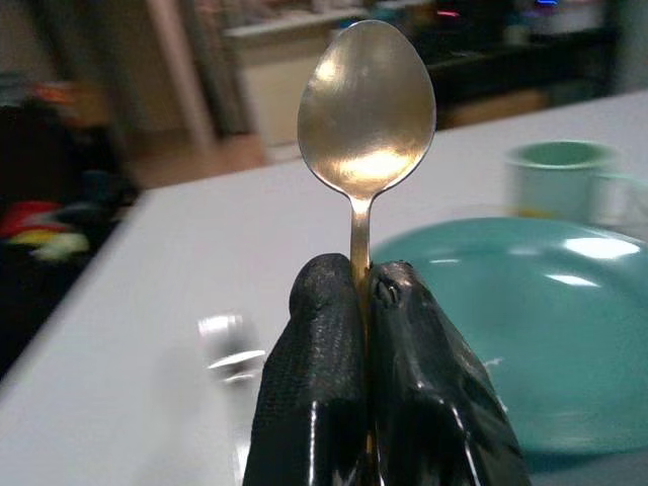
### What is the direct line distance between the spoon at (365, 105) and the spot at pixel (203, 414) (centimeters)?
22

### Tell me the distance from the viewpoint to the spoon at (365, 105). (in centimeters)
12

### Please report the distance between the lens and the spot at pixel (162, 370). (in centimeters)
30

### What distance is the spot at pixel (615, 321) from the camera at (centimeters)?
26

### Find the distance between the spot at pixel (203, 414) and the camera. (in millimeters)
257

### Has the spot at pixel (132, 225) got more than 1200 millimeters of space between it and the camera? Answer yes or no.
no

